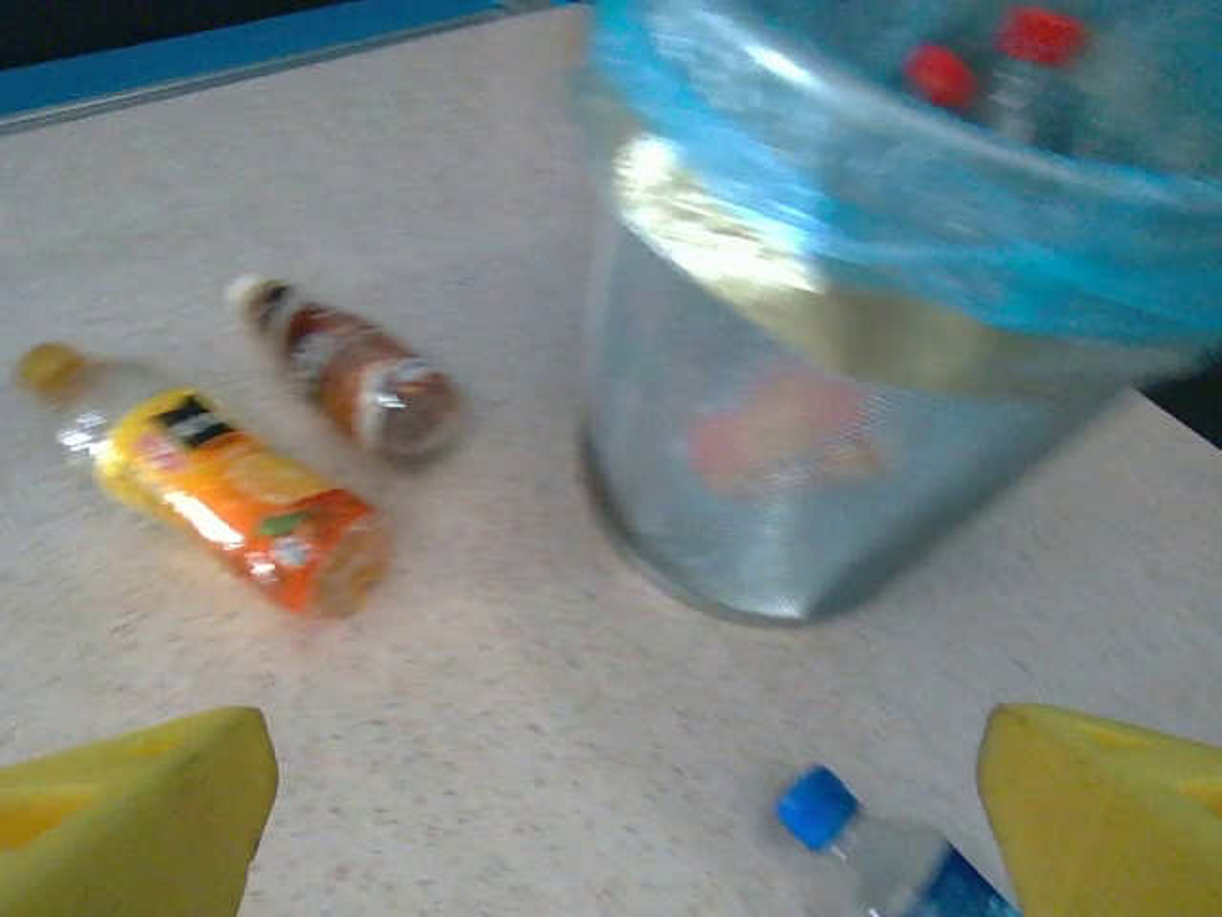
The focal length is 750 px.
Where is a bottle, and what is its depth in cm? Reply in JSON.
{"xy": [163, 453], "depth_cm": 33.4}
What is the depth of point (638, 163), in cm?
20.9
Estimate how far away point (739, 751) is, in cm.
35.8
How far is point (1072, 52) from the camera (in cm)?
32.8
